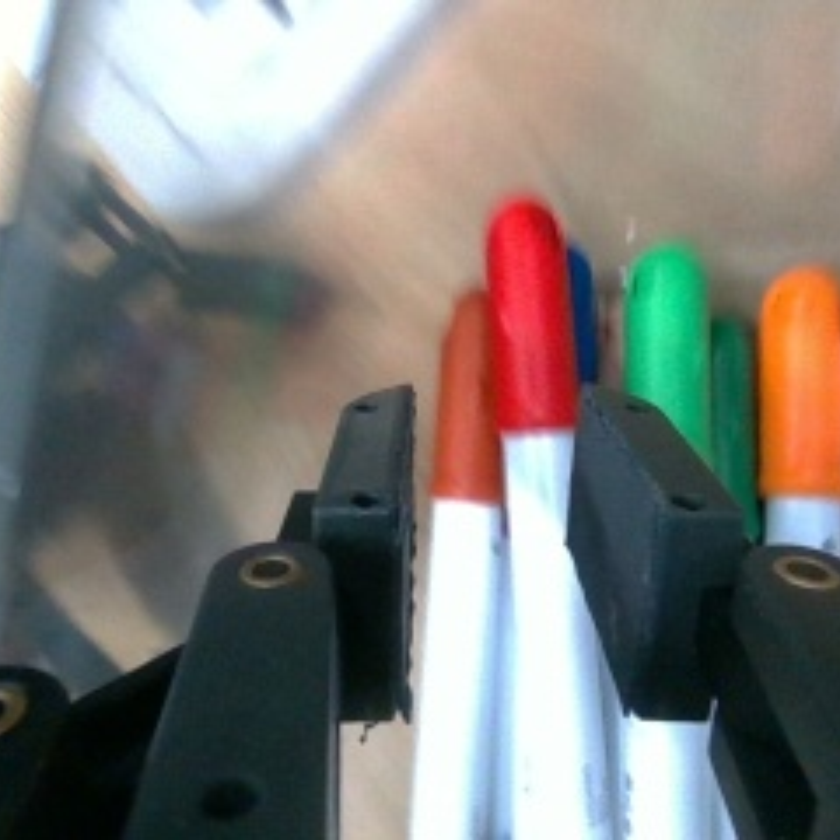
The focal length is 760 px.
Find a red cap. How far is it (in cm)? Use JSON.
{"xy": [530, 316], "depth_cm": 15.8}
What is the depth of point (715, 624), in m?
0.076
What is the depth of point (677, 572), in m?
0.076
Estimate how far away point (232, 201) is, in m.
0.245
